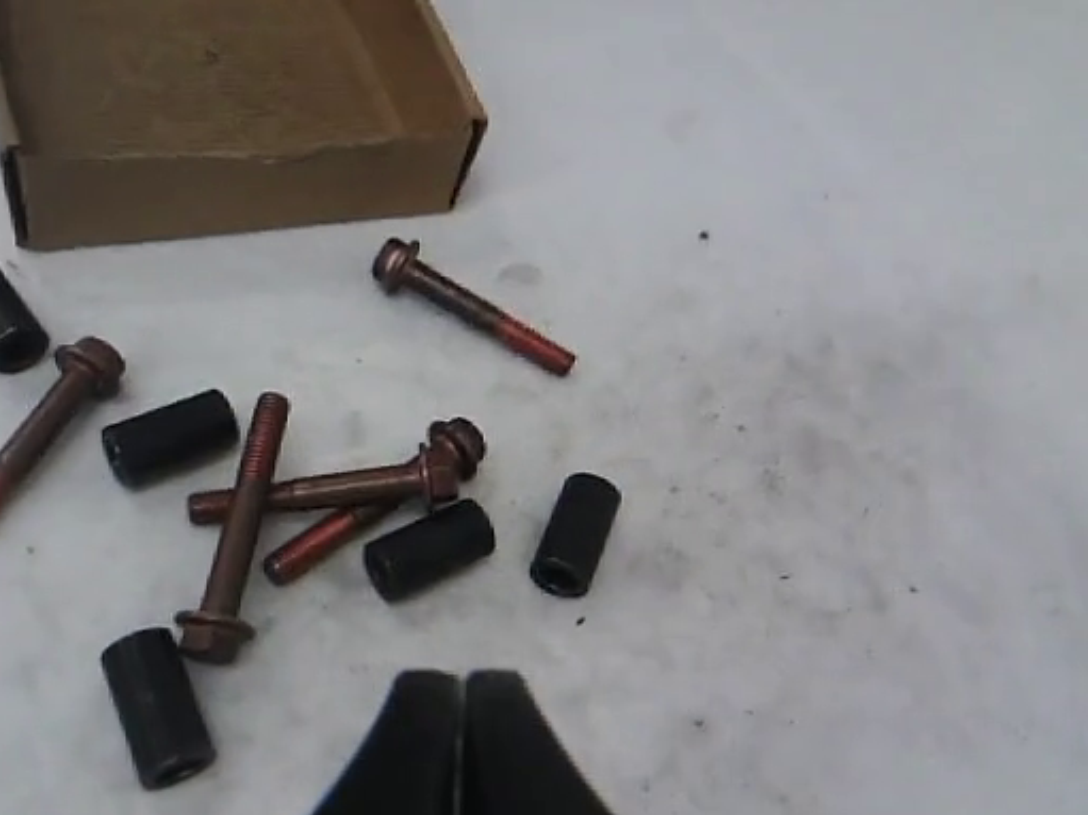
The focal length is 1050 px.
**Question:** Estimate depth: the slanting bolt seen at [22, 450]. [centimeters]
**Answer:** ~28.0 centimeters

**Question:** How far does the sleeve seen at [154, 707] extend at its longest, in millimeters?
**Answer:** ~36 millimeters

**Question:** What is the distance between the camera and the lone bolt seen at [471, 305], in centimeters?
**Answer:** ~34.3 centimeters

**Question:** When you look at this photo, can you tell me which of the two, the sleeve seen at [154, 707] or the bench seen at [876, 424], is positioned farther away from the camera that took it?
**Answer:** the bench

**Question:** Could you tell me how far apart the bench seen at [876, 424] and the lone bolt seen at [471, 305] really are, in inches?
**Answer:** ~5.7 inches

